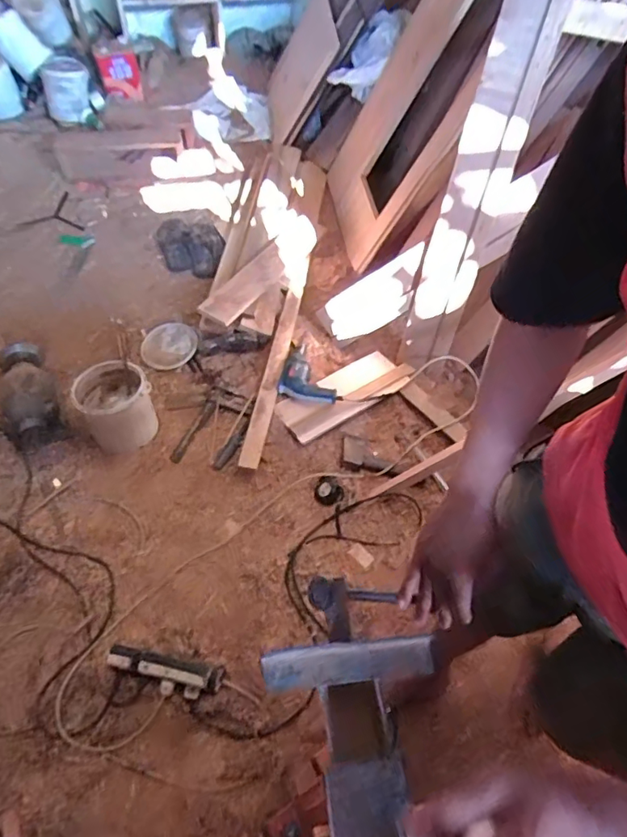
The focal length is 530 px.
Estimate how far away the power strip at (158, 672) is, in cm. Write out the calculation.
Opposite edges: (108, 653), (222, 683)
Real span: about 25.7 cm
Span in pixels = sqrt((222 - 108)^2 + (683 - 653)^2) = 118 px
Distance from the camera = focal length * real span / span in pixels = 530 * 25.7 / 118 = 115.4 cm
